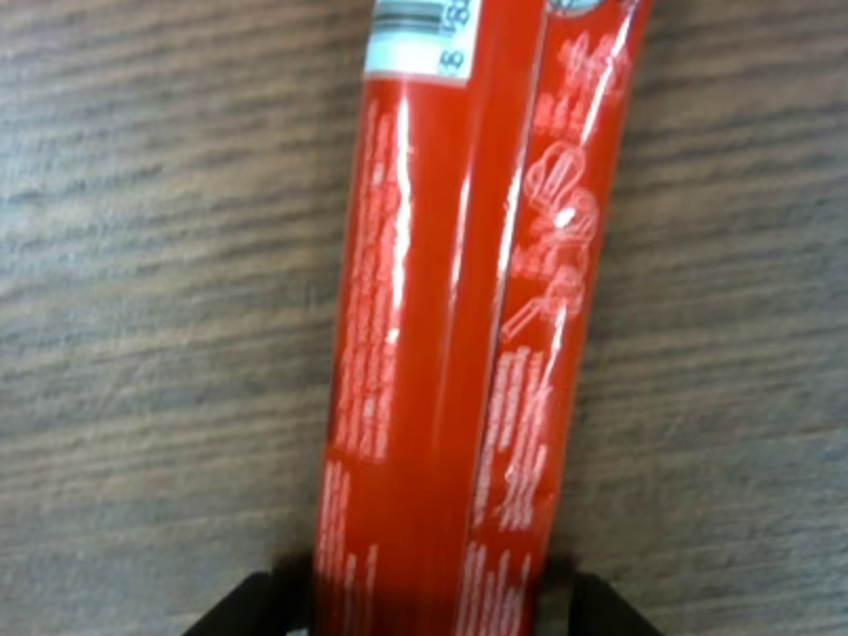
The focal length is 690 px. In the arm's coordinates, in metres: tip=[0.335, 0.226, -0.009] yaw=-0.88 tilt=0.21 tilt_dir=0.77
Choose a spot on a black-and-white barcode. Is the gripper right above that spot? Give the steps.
Black-and-white barcode: pixel (424, 26)
Spot straight below the gripper: (423, 604)
Gap right in the picture ≈ 0.000 m
Gap up in the picture ≈ 0.072 m
Picture right, in the arm's axes = (cos(yaw), sin(yaw)) = (cos(-0.88), sin(-0.88)) = (0.637, -0.771)
Picture up, in the arm's axes = (-sin(yaw), cos(yaw)) = (0.771, 0.637)
Move = gap right × picture right + gap up × picture up = 0.000 × (0.637, -0.771) + 0.072 × (0.771, 0.637) = (0.056, 0.046) m
Goal = tip + move = (0.335, 0.226) + (0.056, 0.046) = (0.391, 0.272) m
Length of the move = √(0.056² + 0.046²) = 0.072 m
Lined up (within 0.02 m)? 0.072 ≥ 0.02, so no
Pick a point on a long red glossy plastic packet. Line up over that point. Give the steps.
Long red glossy plastic packet: pixel (503, 51)
Spot straight below the gripper: (423, 604)
Gap right in the picture ≈ 0.008 m
Gap up in the picture ≈ 0.070 m
Picture right, in the arm's axes = (cos(yaw), sin(yaw)) = (cos(-0.88), sin(-0.88)) = (0.637, -0.771)
Picture up, in the arm's axes = (-sin(yaw), cos(yaw)) = (0.771, 0.637)
Move = gap right × picture right + gap up × picture up = 0.008 × (0.637, -0.771) + 0.070 × (0.771, 0.637) = (0.059, 0.038) m
Goal = tip + move = (0.335, 0.226) + (0.059, 0.038) = (0.394, 0.264) m
Length of the move = √(0.059² + 0.038²) = 0.070 m
Lined up already (within 0.02 m)? 0.070 ≥ 0.02, so no
